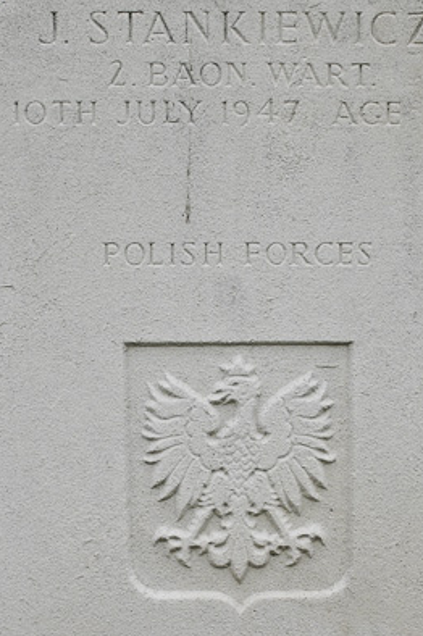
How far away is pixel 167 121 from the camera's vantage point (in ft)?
7.32

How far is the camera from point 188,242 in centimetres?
224

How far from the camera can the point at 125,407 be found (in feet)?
7.47

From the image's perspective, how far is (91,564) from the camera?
7.53 feet

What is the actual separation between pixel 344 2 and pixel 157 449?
934mm

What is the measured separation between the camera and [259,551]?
2.32 metres

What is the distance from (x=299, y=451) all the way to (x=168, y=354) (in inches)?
13.0

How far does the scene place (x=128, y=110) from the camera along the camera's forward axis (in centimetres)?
223

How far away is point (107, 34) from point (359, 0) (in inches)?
18.9

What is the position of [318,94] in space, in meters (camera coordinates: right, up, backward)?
(0.20, 0.42, -2.23)

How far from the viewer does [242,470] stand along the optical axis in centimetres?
235

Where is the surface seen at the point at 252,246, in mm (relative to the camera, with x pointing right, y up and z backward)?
(80, 137, -2240)

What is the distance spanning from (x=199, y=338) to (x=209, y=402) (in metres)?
0.14

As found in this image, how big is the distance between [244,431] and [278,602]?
0.36 m

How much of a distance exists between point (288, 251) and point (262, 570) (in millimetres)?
654

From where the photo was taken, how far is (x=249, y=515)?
234cm

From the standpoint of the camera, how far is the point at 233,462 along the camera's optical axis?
2346mm

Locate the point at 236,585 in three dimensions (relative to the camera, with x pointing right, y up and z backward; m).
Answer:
(0.05, -0.55, -2.32)
